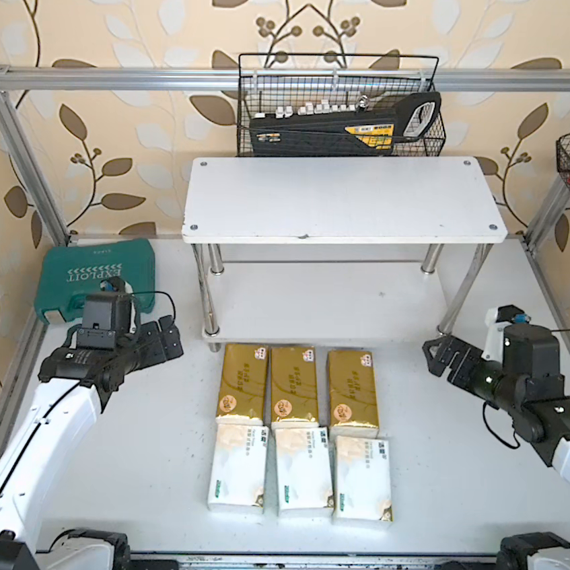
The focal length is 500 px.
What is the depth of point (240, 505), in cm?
79.6
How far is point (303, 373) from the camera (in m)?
0.921
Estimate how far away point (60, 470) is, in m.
0.494
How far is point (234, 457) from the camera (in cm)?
83.0
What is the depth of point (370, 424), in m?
0.855
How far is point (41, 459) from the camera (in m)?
0.467
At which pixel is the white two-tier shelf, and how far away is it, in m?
(379, 247), 1.228 m
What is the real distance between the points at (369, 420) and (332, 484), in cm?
12.5
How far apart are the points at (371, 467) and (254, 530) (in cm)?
22.0
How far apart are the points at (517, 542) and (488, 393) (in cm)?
20.1
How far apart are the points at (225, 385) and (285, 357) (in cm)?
12.6
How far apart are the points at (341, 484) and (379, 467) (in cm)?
7.0
